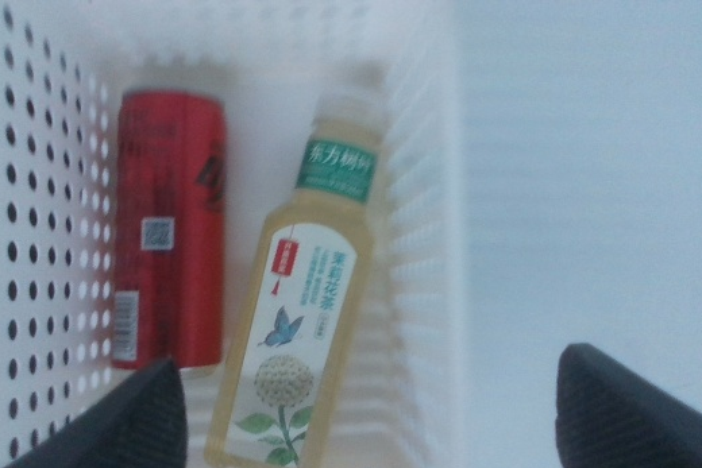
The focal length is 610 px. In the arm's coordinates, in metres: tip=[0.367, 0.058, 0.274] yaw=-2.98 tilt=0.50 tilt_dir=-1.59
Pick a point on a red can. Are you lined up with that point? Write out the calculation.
Red can: at (170, 223)
Where the gripper would land: (332, 355)
Error right in the image ≈ -0.078 m
Error up in the image ≈ 0.067 m
Image right, in the arm's axes = (cos(yaw), sin(yaw)) = (cos(-2.98), sin(-2.98)) = (-0.987, -0.161)
Image up, in the arm's axes = (-sin(yaw), cos(yaw)) = (0.161, -0.987)
Move = error right × image right + error up × image up = -0.078 × (-0.987, -0.161) + 0.067 × (0.161, -0.987) = (0.088, -0.054) m
Goal = tip + move = (0.367, 0.058) + (0.088, -0.054) = (0.455, 0.004) m
Length of the move = √(0.088² + (-0.054)²) = 0.103 m
Lined up (within 0.02 m)? 0.103 ≥ 0.02, so no
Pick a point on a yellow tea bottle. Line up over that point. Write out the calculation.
Yellow tea bottle: at (305, 305)
Where the gripper would land: (332, 355)
Error right in the image ≈ -0.012 m
Error up in the image ≈ 0.024 m
Image right, in the arm's axes = (cos(yaw), sin(yaw)) = (cos(-2.98), sin(-2.98)) = (-0.987, -0.161)
Image up, in the arm's axes = (-sin(yaw), cos(yaw)) = (0.161, -0.987)
Move = error right × image right + error up × image up = -0.012 × (-0.987, -0.161) + 0.024 × (0.161, -0.987) = (0.016, -0.022) m
Goal = tip + move = (0.367, 0.058) + (0.016, -0.022) = (0.383, 0.036) m
Length of the move = √(0.016² + (-0.022)²) = 0.027 m
Lined up to begin with (within 0.02 m)? 0.027 ≥ 0.02, so no
